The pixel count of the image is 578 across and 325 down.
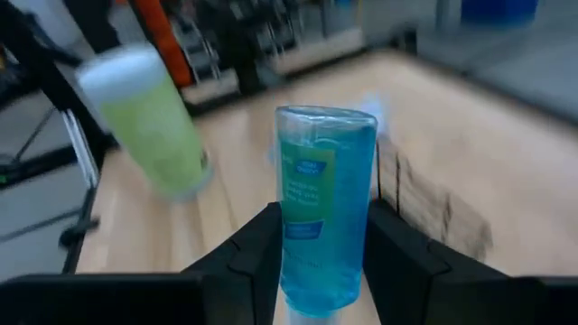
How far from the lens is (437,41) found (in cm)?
265.9

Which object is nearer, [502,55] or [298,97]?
[298,97]

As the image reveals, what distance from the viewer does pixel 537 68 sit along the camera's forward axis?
2.001 meters

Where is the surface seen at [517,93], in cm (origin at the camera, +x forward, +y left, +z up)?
(48.5, -38.1, 11.9)

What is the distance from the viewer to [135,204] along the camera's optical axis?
19.95 inches

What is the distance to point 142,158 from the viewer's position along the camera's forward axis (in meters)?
0.426

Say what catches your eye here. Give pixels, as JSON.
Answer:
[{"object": "clear blue bottle", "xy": [322, 199]}]

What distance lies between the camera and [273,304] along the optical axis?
0.278 feet

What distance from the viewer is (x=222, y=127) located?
640mm

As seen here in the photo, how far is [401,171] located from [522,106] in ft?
0.802

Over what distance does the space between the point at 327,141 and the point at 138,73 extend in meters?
0.366

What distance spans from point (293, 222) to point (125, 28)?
9.332 ft

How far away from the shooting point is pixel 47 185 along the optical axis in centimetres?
63.3

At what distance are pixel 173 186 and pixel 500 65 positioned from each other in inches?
99.39

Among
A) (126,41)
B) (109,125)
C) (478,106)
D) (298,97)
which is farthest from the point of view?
(126,41)

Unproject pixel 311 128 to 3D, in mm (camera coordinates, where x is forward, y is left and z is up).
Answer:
(85, -6, 10)

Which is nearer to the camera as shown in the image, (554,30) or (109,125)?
(109,125)

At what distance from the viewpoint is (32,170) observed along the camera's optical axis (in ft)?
2.139
